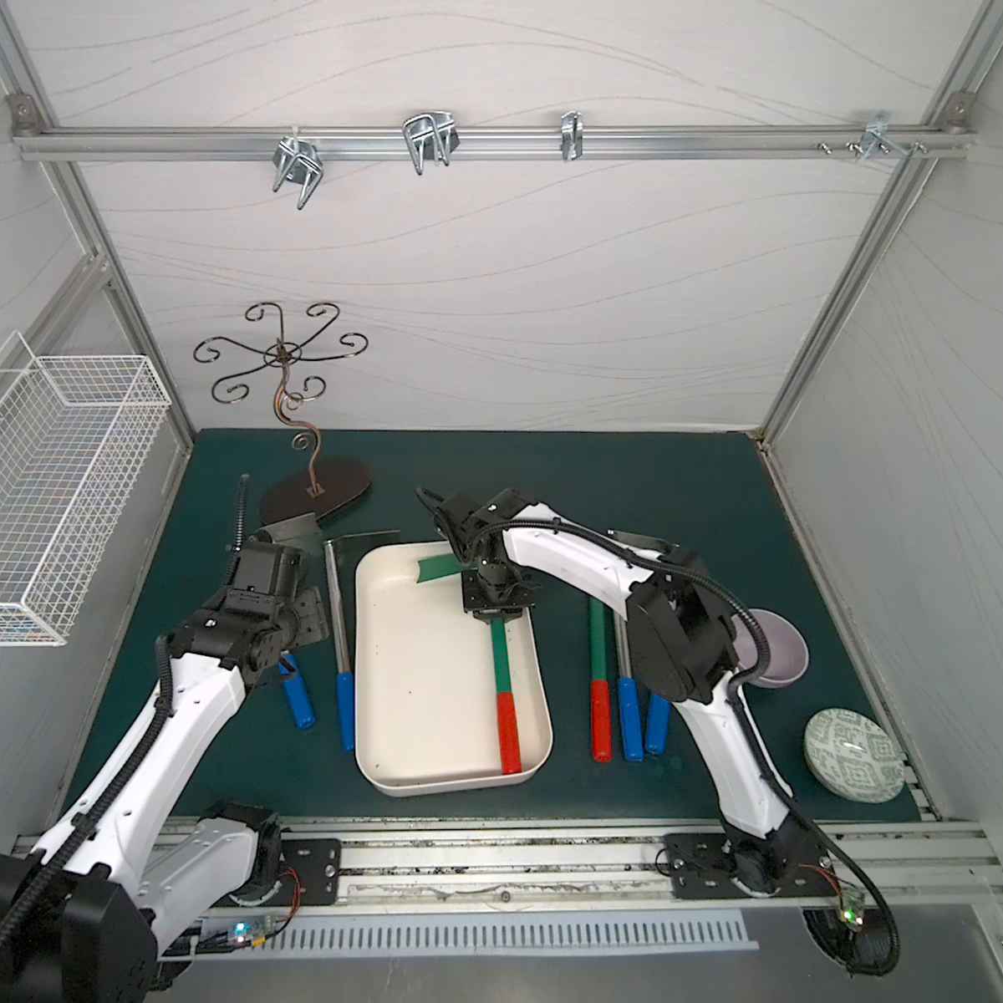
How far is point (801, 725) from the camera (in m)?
0.828
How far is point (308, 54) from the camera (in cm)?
76.2
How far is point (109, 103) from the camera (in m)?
0.813
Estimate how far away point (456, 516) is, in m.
0.801
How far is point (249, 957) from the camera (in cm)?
70.1
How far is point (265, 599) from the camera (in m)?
0.619
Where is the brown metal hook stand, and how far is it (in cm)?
(318, 490), 112.1 cm
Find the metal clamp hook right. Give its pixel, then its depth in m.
(877, 135), 0.780 m
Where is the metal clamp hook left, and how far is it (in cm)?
(300, 161), 77.9 cm
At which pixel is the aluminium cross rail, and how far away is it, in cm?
(33, 144), 78.6 cm
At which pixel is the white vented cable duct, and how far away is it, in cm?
(735, 933), 71.9 cm
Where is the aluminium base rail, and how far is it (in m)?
(959, 862), 0.777 m
